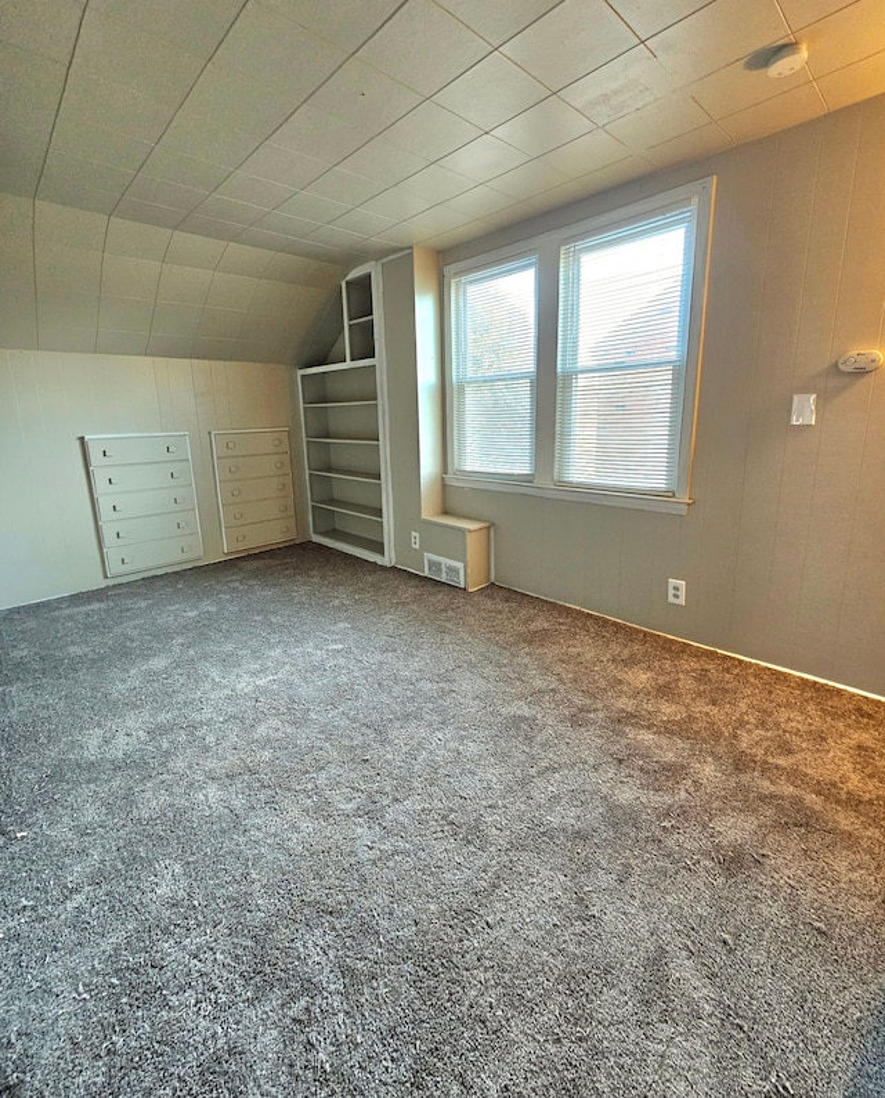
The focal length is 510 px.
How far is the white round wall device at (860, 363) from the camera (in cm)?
202.1
